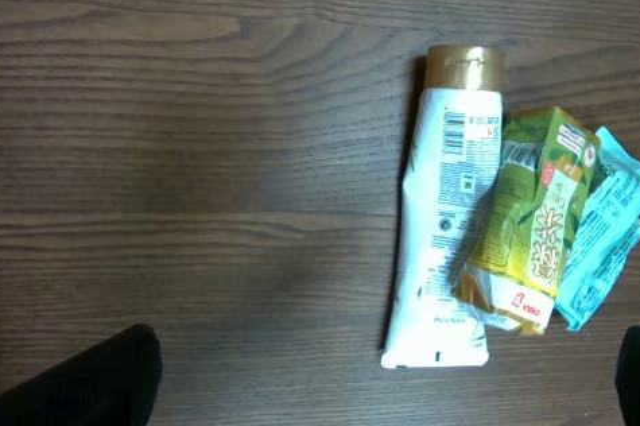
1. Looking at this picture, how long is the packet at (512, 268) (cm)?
Approximately 13.1 centimetres
